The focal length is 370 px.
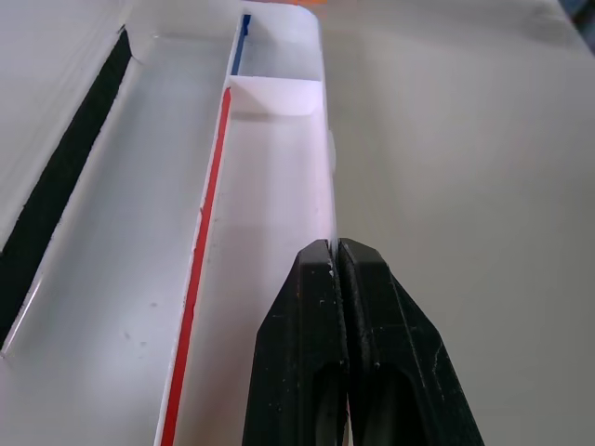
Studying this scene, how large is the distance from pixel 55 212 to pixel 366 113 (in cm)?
13.4

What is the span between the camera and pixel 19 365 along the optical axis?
0.334 ft

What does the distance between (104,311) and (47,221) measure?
3.9 cm

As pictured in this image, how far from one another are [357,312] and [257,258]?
6.1 cm

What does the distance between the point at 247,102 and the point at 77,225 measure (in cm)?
8.7

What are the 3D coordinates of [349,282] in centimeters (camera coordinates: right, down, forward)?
(1.0, 1.2, 7.5)

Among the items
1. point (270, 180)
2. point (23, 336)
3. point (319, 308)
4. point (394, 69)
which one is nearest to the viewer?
point (319, 308)

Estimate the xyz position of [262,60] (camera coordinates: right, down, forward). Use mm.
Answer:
(-18, -86, 193)

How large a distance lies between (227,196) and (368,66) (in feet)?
0.384

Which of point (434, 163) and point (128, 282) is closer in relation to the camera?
point (128, 282)

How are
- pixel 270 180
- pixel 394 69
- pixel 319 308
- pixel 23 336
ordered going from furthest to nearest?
1. pixel 394 69
2. pixel 270 180
3. pixel 23 336
4. pixel 319 308

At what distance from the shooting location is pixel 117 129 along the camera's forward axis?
6.03 inches

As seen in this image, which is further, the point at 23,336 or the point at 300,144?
the point at 300,144

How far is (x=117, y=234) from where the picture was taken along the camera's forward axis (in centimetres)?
12.8

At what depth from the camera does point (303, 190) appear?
148mm

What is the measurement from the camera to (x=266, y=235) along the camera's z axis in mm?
130

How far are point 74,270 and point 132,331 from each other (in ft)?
0.100

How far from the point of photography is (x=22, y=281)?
0.111 m

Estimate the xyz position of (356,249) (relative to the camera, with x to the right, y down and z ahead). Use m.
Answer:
(0.014, 0.006, 0.090)

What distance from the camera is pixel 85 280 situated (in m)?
0.118

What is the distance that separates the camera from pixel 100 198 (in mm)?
135

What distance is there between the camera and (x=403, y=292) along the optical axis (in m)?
0.073

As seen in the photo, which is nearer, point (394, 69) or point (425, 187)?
point (425, 187)
